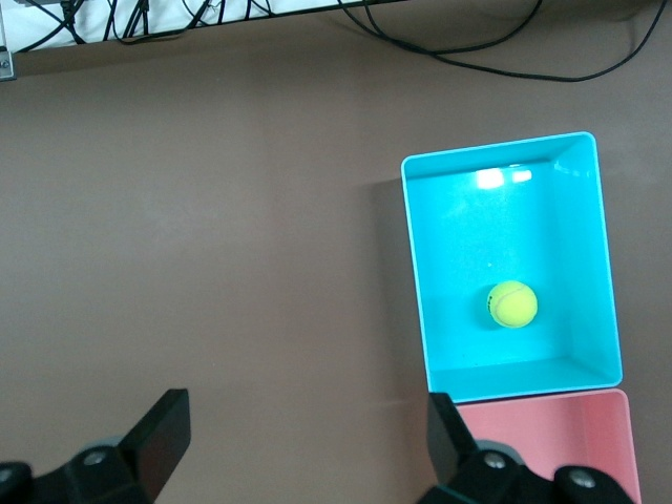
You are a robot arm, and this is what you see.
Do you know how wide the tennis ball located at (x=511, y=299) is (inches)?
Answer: 2.5
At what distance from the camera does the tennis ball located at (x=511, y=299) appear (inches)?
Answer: 21.6
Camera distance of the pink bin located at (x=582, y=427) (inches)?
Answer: 23.5
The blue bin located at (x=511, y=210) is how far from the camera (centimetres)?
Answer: 60.6
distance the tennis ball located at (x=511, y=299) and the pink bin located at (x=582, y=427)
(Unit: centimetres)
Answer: 23.9
